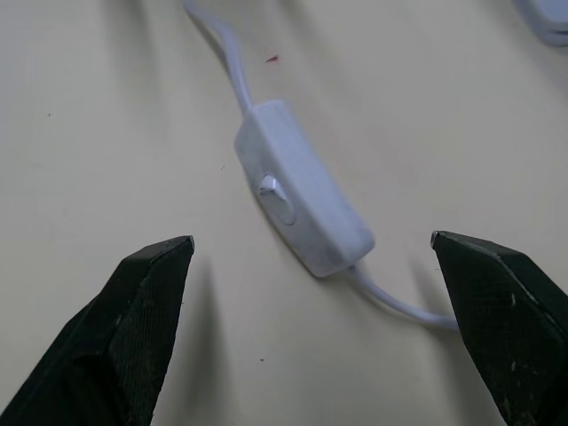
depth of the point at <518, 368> Depth: 6.5 cm.
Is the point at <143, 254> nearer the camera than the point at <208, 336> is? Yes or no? yes
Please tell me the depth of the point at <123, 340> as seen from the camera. It's 6.2 cm away.
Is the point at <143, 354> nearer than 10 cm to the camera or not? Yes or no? yes
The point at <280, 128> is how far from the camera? Roughly 11.6 cm from the viewpoint.
